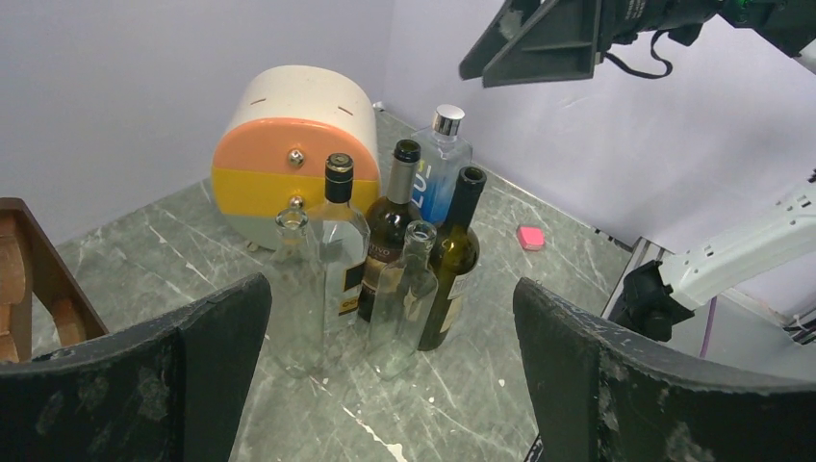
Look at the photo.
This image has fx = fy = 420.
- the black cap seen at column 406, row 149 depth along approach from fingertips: 259 mm
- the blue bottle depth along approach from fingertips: 294 mm
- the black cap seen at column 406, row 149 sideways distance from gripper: 3 mm to the right
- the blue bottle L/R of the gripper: Right
